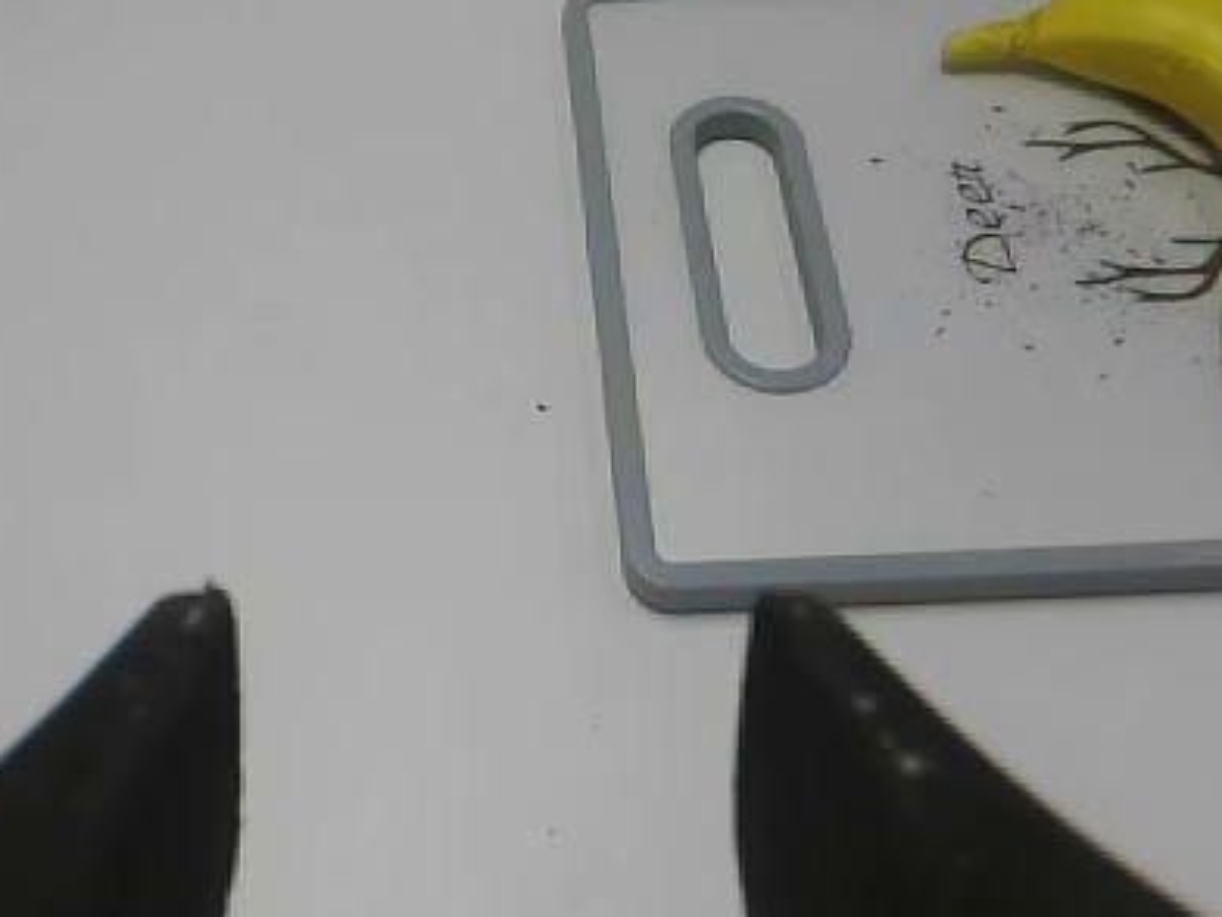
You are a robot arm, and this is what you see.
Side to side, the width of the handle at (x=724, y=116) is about 4.0 centimetres.
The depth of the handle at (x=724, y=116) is 47.0 centimetres.
